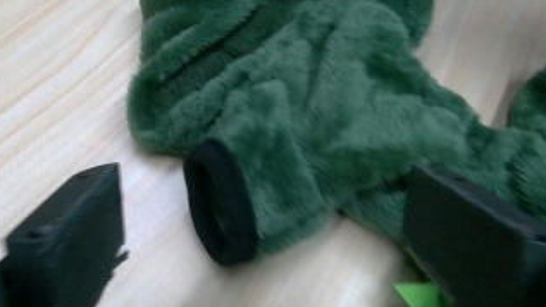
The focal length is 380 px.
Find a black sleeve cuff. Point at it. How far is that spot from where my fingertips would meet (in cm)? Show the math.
Where the fingertips would meet: pixel (262, 187), depth ≈ 11.4 cm
Black sleeve cuff: pixel (219, 204), depth ≈ 14.9 cm
Forward = object depth - fingertip depth = 14.9 - 11.4 = 3.5 cm
Right of the fingertips ≈ -1.4 cm
Down from the fingertips ≈ 0.9 cm
Distance = sqrt(forward^2 + right^2 + down^2) = sqrt(3.5^2 + (-1.4)^2 + 0.9^2) = 3.9 cm
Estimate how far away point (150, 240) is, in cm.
16.1
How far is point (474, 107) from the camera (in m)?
0.214
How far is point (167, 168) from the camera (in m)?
0.178
